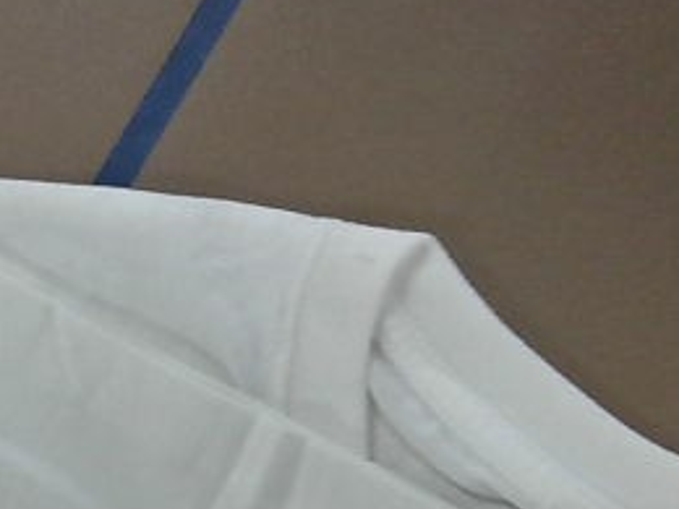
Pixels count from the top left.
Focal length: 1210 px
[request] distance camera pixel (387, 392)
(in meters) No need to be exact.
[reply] It's about 0.30 meters away.
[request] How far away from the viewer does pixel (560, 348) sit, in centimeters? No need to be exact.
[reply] 30 centimeters or so.
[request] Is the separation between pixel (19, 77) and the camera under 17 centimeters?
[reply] No.
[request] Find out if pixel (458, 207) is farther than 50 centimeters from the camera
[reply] No.
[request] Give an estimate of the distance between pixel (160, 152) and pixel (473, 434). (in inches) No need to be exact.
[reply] They're about 4 inches apart.
